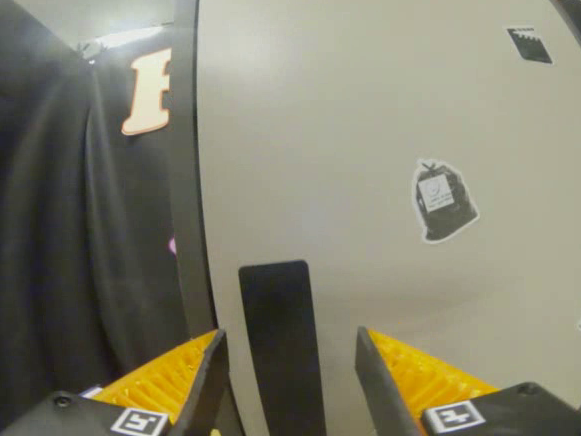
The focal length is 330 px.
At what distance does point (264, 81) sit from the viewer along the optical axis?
0.563 feet

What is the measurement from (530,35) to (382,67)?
150 mm

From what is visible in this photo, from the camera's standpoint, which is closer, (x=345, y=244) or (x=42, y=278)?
(x=345, y=244)

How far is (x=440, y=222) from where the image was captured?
0.161 meters

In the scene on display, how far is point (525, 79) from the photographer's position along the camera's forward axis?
16.4cm

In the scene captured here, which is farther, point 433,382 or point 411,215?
point 411,215

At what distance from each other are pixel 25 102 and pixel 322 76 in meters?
0.859

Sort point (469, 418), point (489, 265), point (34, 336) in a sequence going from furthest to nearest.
point (34, 336)
point (489, 265)
point (469, 418)

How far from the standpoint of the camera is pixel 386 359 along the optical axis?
112 mm

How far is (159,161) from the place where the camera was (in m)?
0.745

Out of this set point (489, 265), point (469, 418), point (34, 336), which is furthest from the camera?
point (34, 336)

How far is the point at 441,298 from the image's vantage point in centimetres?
15.8

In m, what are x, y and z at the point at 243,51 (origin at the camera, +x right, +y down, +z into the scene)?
(-0.029, -0.115, 0.174)

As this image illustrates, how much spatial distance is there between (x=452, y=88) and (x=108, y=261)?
788mm

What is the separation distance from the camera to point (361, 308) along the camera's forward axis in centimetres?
15.9

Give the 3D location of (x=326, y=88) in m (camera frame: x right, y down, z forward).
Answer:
(0.020, -0.083, 0.169)

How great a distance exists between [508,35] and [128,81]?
94.8 cm

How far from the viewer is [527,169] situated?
0.160m

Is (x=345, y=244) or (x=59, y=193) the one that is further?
(x=59, y=193)

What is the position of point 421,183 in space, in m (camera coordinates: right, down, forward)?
(0.069, -0.020, 0.163)

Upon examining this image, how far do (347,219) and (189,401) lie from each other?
0.119m

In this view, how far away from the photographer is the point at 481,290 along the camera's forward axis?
0.157 m

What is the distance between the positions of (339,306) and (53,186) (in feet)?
2.678
